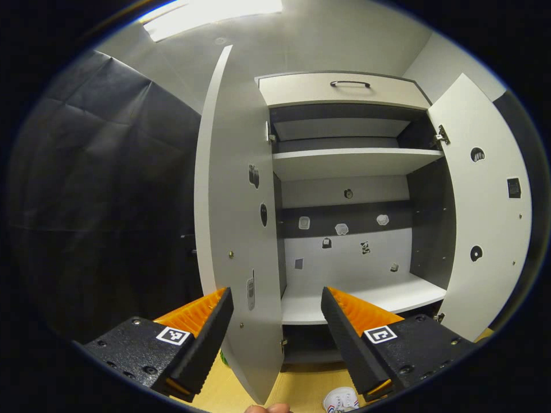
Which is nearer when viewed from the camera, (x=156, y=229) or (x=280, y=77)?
(x=280, y=77)

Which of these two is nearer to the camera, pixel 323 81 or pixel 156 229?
pixel 323 81

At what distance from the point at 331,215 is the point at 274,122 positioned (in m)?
0.431

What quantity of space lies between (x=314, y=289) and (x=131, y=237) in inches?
31.09

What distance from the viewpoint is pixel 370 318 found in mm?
85

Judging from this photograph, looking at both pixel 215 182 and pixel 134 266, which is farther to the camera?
pixel 134 266

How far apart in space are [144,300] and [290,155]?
34.20 inches

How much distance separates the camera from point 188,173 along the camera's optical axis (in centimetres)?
92.4

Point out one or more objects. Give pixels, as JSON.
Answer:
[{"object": "ceiling light panel", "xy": [213, 15]}, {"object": "open cabinet", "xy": [351, 166]}]

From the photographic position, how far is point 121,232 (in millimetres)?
530

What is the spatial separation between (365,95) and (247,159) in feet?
1.538

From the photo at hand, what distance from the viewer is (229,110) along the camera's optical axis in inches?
8.16

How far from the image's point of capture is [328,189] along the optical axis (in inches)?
26.10

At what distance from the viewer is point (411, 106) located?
39.0cm

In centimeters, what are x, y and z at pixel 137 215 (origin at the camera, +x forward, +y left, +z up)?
(61.6, 58.2, -4.3)

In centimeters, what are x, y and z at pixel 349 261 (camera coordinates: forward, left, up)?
(65.1, -29.2, -24.7)

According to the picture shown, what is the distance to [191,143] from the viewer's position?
948mm

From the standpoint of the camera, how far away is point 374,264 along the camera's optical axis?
2.089 ft
